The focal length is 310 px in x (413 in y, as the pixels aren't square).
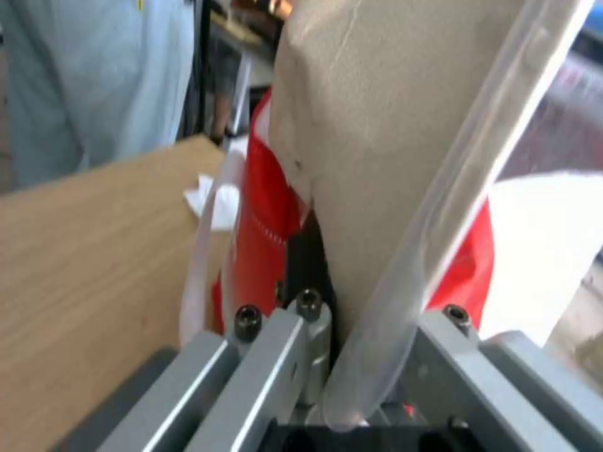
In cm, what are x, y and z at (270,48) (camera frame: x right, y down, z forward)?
(-13.8, -60.8, 136.7)

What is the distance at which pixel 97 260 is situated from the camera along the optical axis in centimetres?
35.1

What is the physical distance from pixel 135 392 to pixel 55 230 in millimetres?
183

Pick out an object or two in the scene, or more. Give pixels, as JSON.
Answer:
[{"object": "bowl", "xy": [377, 126]}]

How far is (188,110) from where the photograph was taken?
87.6 centimetres

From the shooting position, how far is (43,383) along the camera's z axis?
0.828ft

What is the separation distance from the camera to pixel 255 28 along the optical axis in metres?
1.394

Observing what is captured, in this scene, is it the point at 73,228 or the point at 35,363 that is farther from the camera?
the point at 73,228

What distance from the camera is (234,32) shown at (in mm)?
1335

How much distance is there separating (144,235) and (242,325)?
0.372 m

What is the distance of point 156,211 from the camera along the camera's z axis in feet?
1.496

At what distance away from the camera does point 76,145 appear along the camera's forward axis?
0.800 metres

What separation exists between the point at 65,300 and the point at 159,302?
8.8 cm

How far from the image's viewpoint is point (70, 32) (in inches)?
23.94

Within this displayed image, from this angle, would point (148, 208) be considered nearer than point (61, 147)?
Yes

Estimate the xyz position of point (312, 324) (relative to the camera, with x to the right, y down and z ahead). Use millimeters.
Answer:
(4, 23, 98)

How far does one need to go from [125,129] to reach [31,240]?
499 mm
